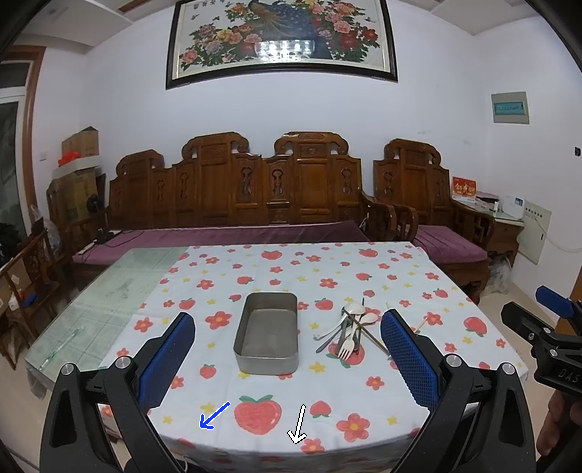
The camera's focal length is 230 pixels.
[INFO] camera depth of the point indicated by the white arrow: 249 millimetres.
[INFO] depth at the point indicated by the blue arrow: 260 millimetres.
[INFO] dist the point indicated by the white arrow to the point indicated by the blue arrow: 157 millimetres.
